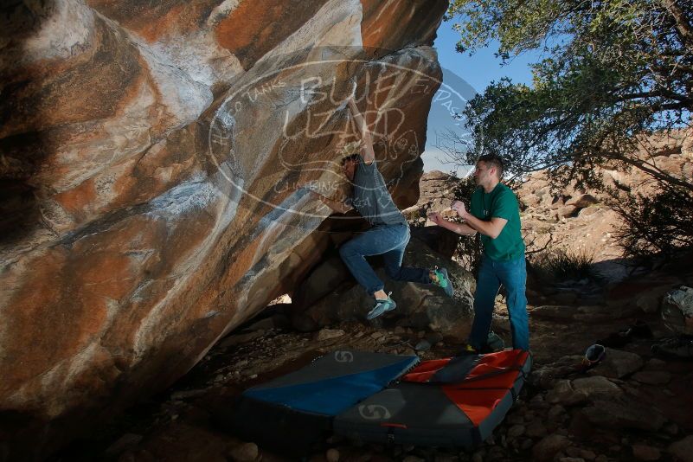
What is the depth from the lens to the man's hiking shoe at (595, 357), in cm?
379.7
